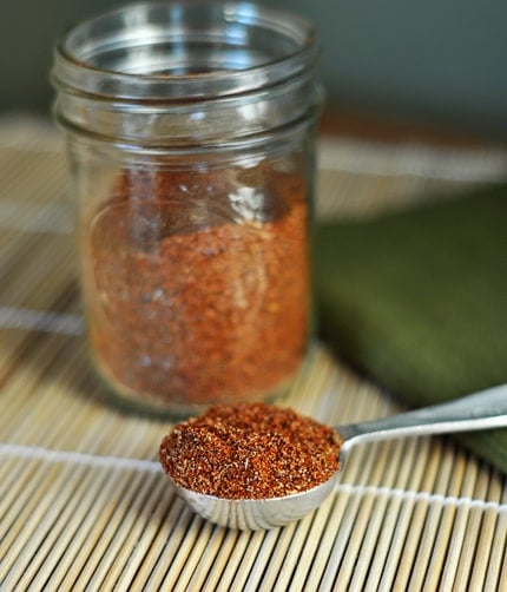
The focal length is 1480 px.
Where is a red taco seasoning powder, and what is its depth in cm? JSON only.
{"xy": [199, 285], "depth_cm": 39.4}
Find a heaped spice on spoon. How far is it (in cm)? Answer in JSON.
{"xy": [251, 452], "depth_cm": 36.3}
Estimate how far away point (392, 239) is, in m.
0.478
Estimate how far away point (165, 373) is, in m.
0.408
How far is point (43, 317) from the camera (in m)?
0.477
